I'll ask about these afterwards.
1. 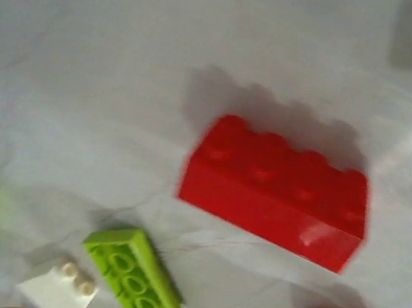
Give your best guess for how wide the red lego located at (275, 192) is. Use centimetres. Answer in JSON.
{"answer_cm": 3.4}
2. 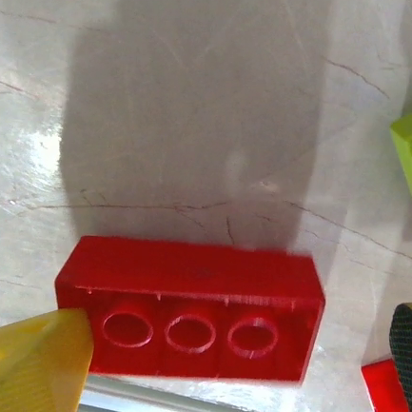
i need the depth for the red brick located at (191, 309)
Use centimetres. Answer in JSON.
{"answer_cm": 9.1}
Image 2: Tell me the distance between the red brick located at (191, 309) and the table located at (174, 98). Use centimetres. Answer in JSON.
{"answer_cm": 5.1}
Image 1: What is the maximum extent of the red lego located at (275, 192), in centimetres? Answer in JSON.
{"answer_cm": 6.1}
